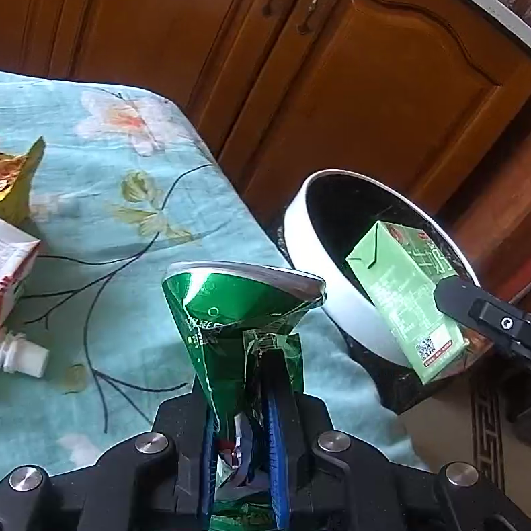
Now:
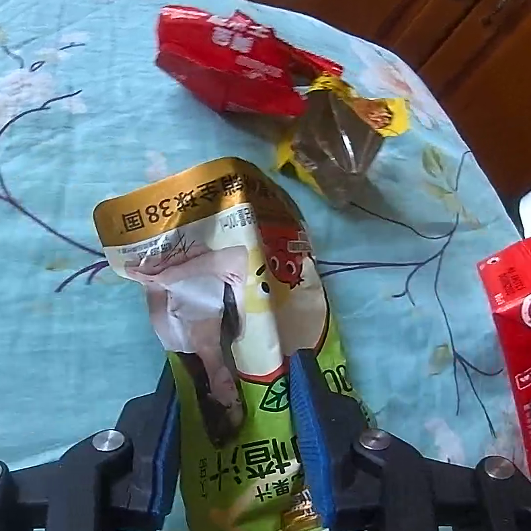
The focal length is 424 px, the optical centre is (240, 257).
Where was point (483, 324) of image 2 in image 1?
[160, 340]
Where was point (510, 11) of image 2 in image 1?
[326, 10]
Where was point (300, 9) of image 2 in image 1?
[129, 63]
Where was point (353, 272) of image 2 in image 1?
out of view
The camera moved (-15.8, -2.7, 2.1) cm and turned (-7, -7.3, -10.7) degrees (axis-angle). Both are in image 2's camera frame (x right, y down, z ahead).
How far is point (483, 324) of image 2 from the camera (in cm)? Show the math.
Match in image 1: (160, 340)
Lens distortion: too large to triangulate
Depth: about 21.1 cm
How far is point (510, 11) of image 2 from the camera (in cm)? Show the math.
Match in image 1: (326, 10)
Lens distortion: too large to triangulate
Depth: about 51.3 cm
